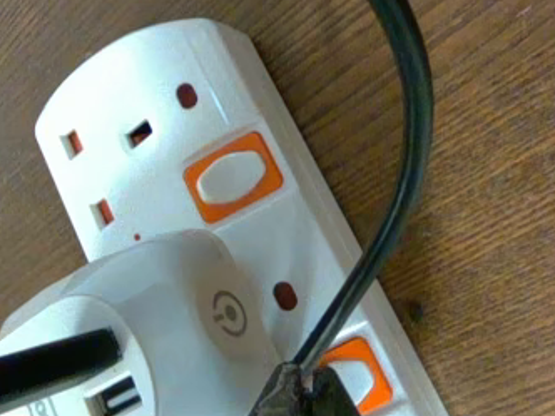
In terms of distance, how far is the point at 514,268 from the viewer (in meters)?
0.125

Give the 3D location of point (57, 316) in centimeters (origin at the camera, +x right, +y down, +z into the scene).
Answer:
(-4.4, 2.2, 11.2)

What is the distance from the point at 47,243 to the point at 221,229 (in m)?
0.101

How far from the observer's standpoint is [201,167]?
135mm

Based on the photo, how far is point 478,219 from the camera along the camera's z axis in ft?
0.421

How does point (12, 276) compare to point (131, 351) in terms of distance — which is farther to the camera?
point (12, 276)

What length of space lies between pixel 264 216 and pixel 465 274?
0.051 meters

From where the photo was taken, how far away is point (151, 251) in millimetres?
107

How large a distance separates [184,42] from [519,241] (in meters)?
0.095

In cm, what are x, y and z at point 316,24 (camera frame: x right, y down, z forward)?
(1.1, -5.0, 14.6)

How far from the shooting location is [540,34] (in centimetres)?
12.0

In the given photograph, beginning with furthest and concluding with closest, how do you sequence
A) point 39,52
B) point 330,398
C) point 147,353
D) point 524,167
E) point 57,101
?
point 39,52
point 57,101
point 524,167
point 147,353
point 330,398

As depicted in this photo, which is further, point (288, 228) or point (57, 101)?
point (57, 101)

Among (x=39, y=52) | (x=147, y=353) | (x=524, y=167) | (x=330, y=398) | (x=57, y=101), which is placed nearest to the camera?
(x=330, y=398)

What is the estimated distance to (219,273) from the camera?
110 millimetres

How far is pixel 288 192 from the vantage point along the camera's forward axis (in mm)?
128

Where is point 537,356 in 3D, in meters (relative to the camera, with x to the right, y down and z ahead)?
(0.060, 0.035, 0.123)

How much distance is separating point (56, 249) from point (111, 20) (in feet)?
0.273

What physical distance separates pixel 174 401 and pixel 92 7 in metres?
0.143

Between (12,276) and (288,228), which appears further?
(12,276)

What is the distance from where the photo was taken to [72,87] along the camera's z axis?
0.153 meters

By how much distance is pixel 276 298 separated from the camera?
12.7 centimetres
